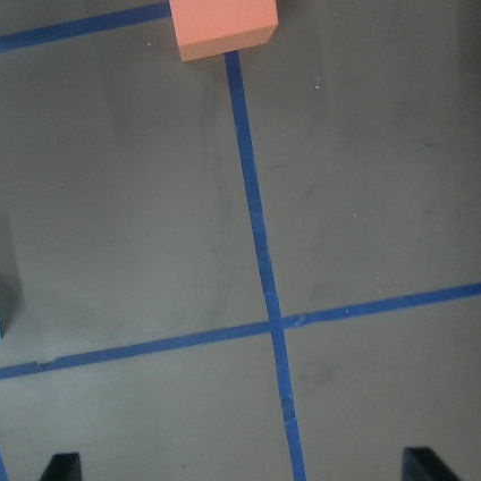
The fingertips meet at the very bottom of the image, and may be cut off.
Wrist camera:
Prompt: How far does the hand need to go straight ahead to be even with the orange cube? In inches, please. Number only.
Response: 6.5

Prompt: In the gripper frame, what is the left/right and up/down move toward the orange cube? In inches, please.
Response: left: 0.2, then up: 7.1

